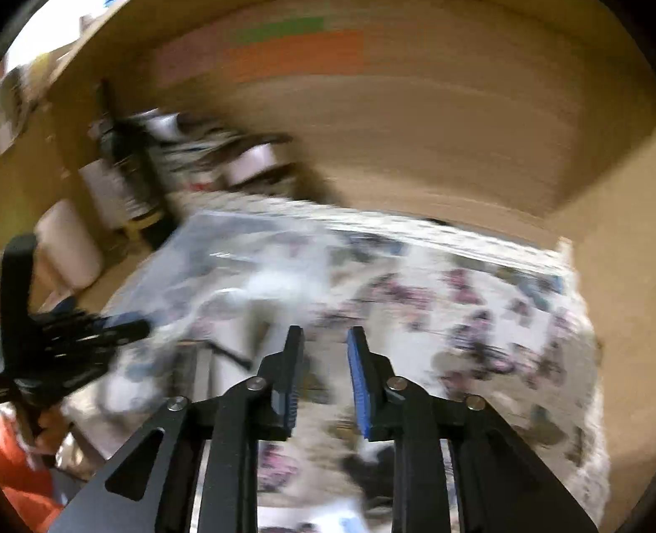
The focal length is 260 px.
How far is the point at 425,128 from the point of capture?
29.1cm

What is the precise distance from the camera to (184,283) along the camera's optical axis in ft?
0.946

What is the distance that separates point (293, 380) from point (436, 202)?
1.173 feet

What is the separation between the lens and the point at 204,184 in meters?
0.332

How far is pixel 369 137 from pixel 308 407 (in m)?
0.335

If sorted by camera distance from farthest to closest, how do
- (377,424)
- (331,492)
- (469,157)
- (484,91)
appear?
(469,157) > (484,91) > (331,492) > (377,424)

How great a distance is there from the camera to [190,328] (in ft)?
0.797

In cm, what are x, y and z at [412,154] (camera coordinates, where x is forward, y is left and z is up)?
(32.4, -11.9, 15.7)

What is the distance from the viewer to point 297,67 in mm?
276

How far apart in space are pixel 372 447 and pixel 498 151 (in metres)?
0.374

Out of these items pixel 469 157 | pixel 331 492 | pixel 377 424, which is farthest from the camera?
pixel 469 157

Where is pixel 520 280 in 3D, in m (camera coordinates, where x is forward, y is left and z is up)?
(0.261, -0.245, -0.017)

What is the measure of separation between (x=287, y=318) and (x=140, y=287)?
0.221 metres

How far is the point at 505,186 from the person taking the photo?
298 mm

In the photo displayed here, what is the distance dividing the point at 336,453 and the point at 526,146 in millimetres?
413

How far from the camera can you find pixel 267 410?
0.232 feet

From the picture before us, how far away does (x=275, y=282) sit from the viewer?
286 mm

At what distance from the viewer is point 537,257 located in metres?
0.265

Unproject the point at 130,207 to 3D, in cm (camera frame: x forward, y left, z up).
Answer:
(28.5, 28.3, 8.7)

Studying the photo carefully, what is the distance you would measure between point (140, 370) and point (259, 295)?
162 mm

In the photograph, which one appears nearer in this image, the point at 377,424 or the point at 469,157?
the point at 377,424

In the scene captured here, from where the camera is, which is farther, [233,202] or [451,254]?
[233,202]

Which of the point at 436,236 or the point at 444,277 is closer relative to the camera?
the point at 444,277
